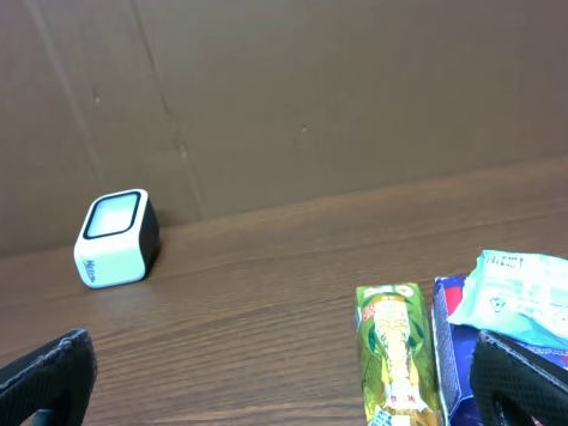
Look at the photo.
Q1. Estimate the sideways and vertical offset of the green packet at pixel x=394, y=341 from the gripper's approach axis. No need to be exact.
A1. 8 centimetres to the right, then 13 centimetres down.

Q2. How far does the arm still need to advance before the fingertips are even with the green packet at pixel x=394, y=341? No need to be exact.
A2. ~14 centimetres.

